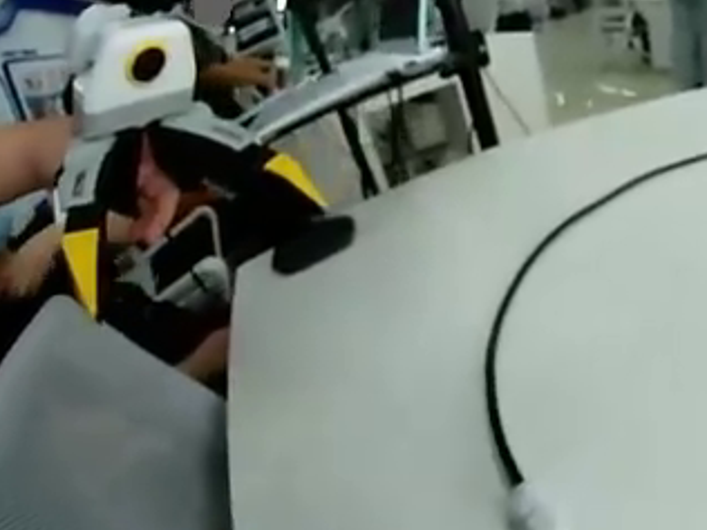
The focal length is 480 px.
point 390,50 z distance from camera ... 69.2 cm
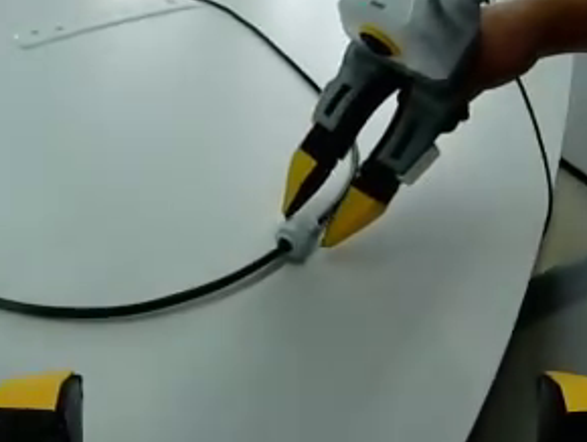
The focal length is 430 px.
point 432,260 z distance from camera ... 32.5 cm
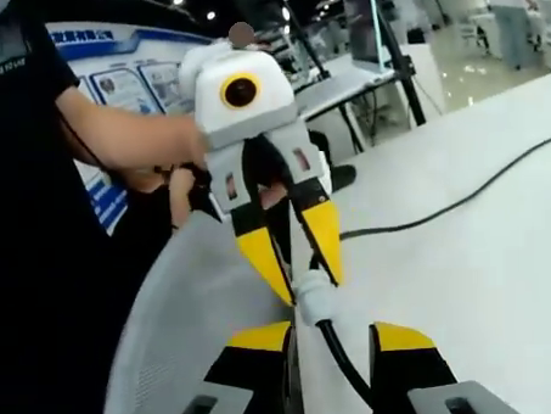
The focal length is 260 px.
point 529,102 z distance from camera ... 33.6 cm
